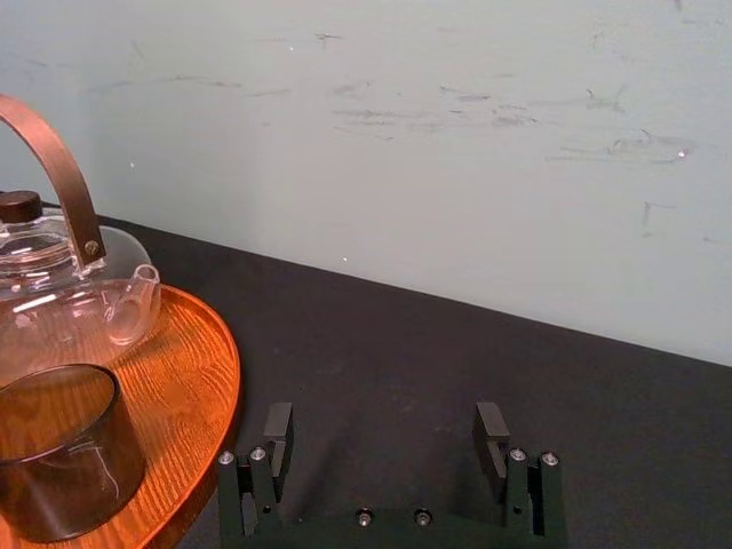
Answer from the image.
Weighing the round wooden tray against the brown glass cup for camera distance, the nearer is the brown glass cup.
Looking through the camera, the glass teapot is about 12 inches away.
